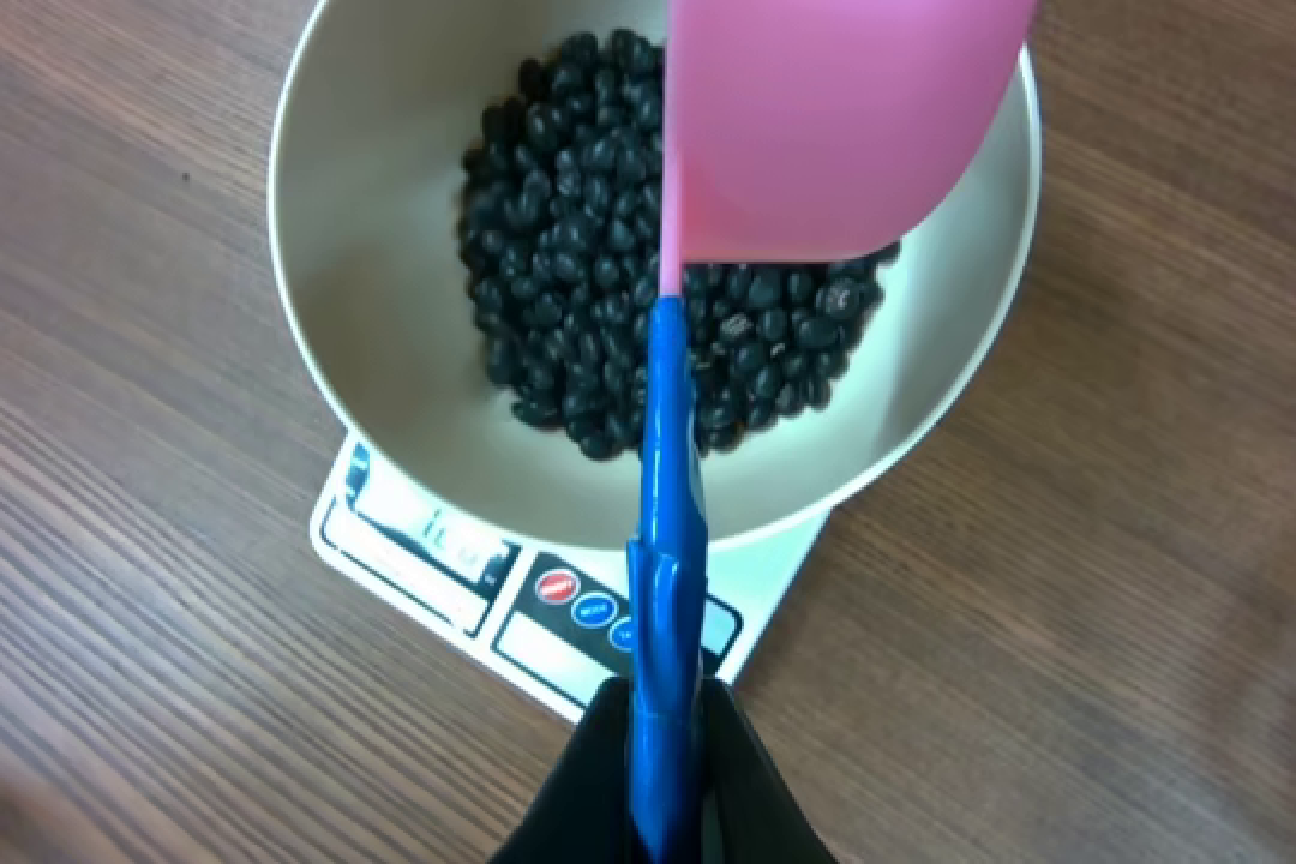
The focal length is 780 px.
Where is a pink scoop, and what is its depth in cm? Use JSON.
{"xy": [834, 94], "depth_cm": 9.7}
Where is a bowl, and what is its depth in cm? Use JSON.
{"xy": [402, 70], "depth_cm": 20.0}
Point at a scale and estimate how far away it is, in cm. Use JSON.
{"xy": [524, 603], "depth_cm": 25.4}
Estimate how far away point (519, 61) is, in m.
0.224
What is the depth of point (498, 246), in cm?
22.0
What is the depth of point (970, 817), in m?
0.247
